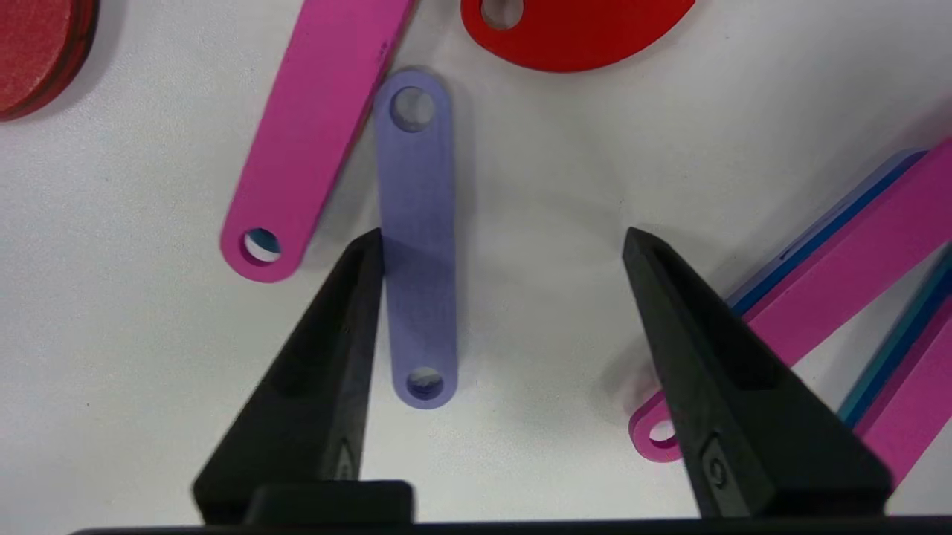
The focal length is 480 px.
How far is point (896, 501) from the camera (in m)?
0.156
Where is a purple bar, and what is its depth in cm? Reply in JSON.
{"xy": [416, 238], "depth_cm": 12.0}
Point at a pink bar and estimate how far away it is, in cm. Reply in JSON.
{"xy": [320, 134], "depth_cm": 10.7}
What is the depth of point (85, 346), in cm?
13.3
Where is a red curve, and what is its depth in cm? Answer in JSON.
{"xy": [573, 34], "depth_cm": 10.6}
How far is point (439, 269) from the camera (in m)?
0.122
